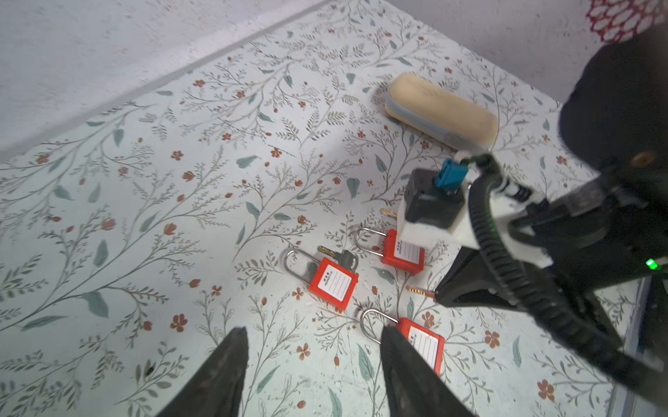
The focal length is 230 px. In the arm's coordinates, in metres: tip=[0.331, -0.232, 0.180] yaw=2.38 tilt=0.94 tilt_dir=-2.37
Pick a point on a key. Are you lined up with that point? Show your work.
Key: pixel (346, 259)
Spot straight below the gripper: (301, 338)
Error right in the picture: about 0.054 m
Error up in the picture: about 0.081 m
Picture right, in the arm's axes = (cos(yaw), sin(yaw)) = (cos(2.38), sin(2.38)) = (-0.724, 0.690)
Picture up, in the arm's axes = (-sin(yaw), cos(yaw)) = (-0.690, -0.724)
Move = error right * picture right + error up * picture up = 0.054 * (-0.724, 0.690) + 0.081 * (-0.690, -0.724) = (-0.095, -0.021) m
Goal = tip + move = (0.331, -0.232) + (-0.095, -0.021) = (0.236, -0.253) m
Length of the move = sqrt((-0.095)^2 + (-0.021)^2) = 0.097 m
Lined up (within 0.02 m)? 0.097 >= 0.02, so no
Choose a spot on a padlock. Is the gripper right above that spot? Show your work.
Padlock: pixel (402, 255)
Spot straight below the gripper: (301, 338)
Error right in the picture: about 0.118 m
Error up in the picture: about 0.081 m
Picture right, in the arm's axes = (cos(yaw), sin(yaw)) = (cos(2.38), sin(2.38)) = (-0.724, 0.690)
Picture up, in the arm's axes = (-sin(yaw), cos(yaw)) = (-0.690, -0.724)
Move = error right * picture right + error up * picture up = 0.118 * (-0.724, 0.690) + 0.081 * (-0.690, -0.724) = (-0.141, 0.023) m
Goal = tip + move = (0.331, -0.232) + (-0.141, 0.023) = (0.190, -0.209) m
Length of the move = sqrt((-0.141)^2 + 0.023^2) = 0.143 m
Lined up (within 0.02 m)? 0.143 >= 0.02, so no
